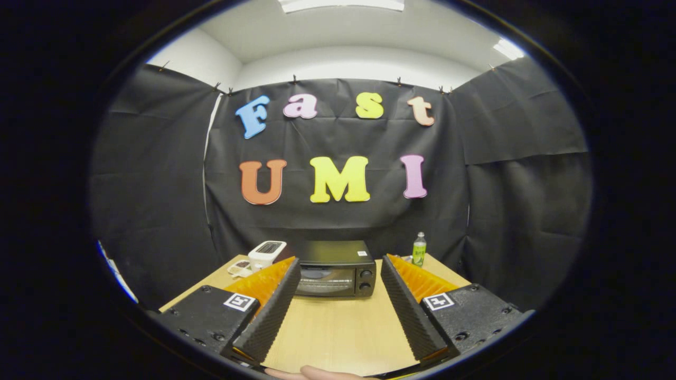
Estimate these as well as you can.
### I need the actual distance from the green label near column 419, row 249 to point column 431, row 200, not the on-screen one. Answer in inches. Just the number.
17.9

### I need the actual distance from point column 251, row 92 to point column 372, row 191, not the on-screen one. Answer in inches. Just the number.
53.5

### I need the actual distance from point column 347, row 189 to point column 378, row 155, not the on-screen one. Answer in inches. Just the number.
12.8

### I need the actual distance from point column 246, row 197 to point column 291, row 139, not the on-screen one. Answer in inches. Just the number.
21.0

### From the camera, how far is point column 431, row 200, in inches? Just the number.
40.9

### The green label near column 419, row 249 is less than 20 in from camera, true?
nope

